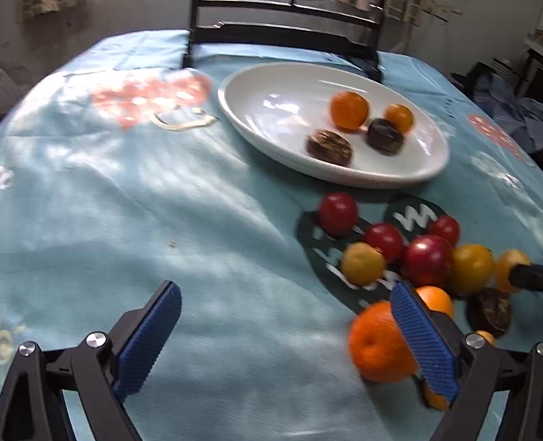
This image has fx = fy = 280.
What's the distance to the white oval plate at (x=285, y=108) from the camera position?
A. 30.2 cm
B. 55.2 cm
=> A.
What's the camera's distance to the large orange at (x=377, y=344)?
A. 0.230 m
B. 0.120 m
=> B.
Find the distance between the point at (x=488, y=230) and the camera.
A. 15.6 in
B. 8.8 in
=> B.
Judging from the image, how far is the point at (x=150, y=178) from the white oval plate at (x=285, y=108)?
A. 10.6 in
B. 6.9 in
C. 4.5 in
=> B.
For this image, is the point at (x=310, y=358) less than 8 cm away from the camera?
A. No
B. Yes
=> A.
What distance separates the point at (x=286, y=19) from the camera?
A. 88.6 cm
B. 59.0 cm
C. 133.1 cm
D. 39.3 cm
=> A.
